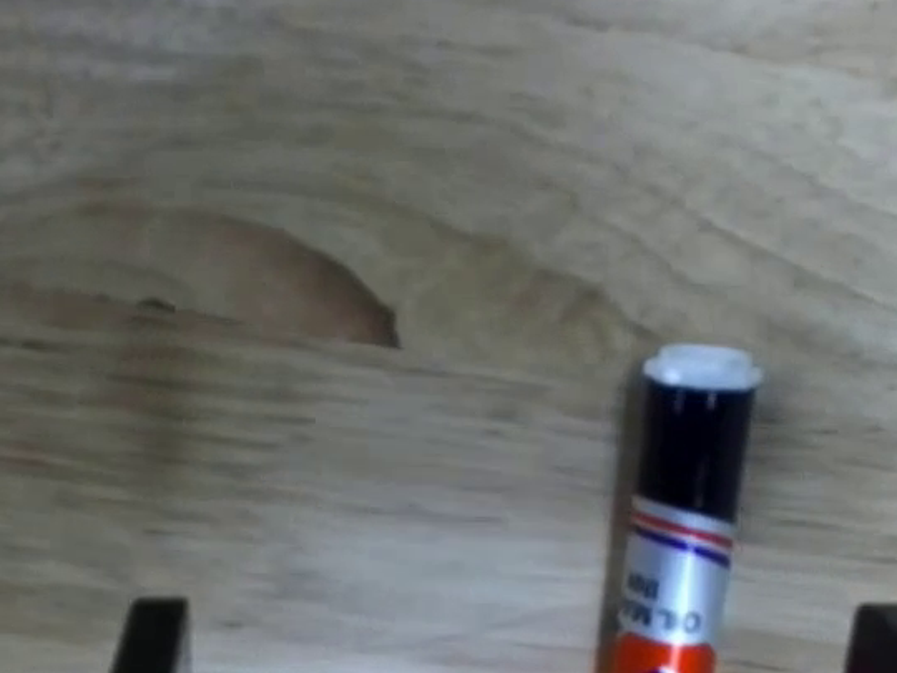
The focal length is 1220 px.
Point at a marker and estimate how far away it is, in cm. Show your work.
Pixel: (698, 379)
Edges: (617, 619), (720, 635)
Apparent size = sqrt((720 - 617)^2 + (635 - 619)^2) = 104 px
Physical size: about 1.5 cm
Depth = focal length * physical size / apparent size = 1220 * 1.5 / 104 = 17.6 cm
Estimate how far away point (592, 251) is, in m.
0.185
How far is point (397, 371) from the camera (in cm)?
19.0
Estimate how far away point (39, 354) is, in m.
0.189
